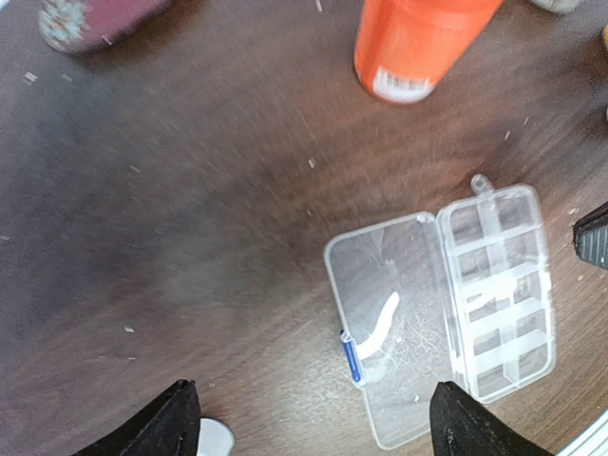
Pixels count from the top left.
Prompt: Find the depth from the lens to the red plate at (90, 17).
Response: 17.1 cm

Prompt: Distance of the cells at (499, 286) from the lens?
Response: 17.8 cm

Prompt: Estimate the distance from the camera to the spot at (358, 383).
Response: 15.9 cm

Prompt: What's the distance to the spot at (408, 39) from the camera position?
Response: 11.0 cm

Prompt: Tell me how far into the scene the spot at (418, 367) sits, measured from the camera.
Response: 18.2 cm

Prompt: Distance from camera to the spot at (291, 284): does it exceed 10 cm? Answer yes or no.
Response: Yes

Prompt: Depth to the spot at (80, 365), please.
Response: 18.7 cm

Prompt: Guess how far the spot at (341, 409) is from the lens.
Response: 18.4 cm

